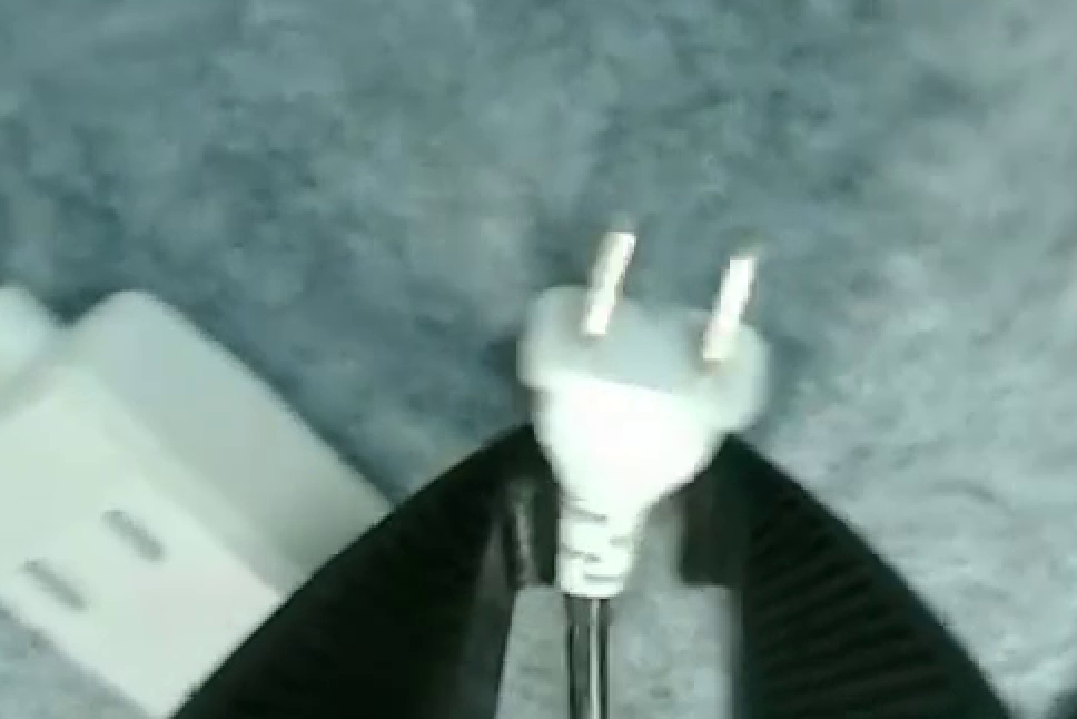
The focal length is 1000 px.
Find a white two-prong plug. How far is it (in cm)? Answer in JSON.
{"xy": [639, 386], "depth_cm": 9.7}
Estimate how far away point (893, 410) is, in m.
0.112
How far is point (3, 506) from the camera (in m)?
0.097
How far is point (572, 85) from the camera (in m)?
0.094
